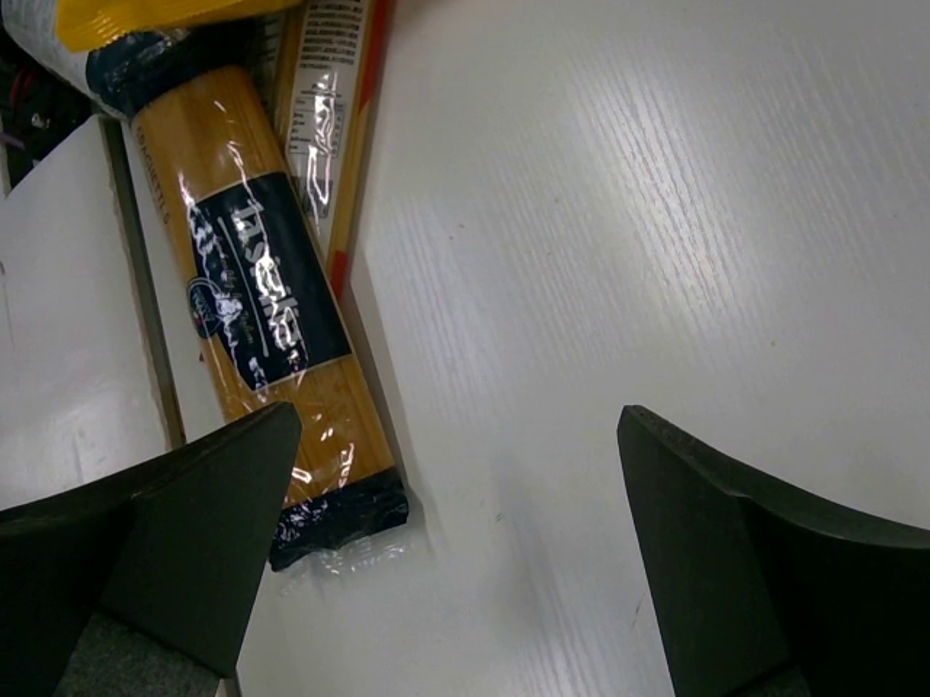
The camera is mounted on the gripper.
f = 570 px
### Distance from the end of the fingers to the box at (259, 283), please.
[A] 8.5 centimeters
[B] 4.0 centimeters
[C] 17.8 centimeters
[C]

